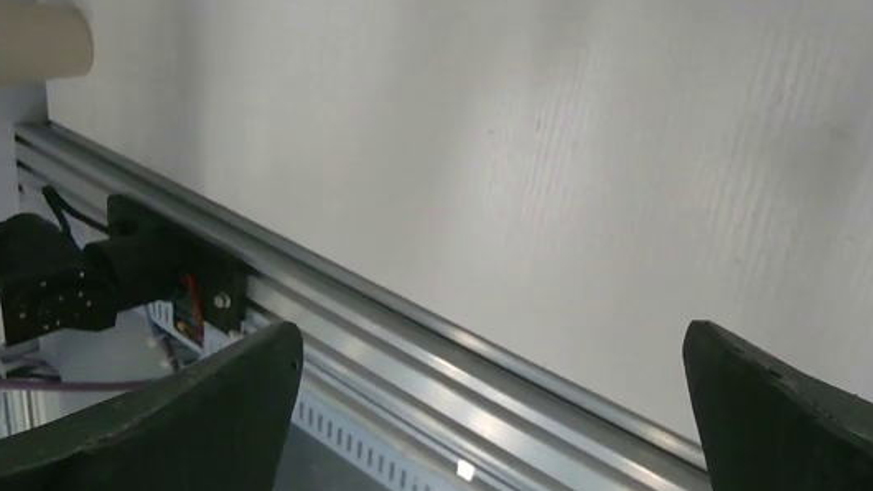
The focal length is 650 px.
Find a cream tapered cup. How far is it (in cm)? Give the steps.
Pixel: (33, 43)
Endpoints: (37, 4), (37, 81)
Apparent span = 81 - 4 = 77 px
Actual span ~ 6.5 cm
Depth = focal length * actual span / apparent span = 650 * 6.5 / 77 = 54.9 cm
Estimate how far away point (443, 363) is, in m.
0.427
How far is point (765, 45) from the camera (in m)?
0.274
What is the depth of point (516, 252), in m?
0.372
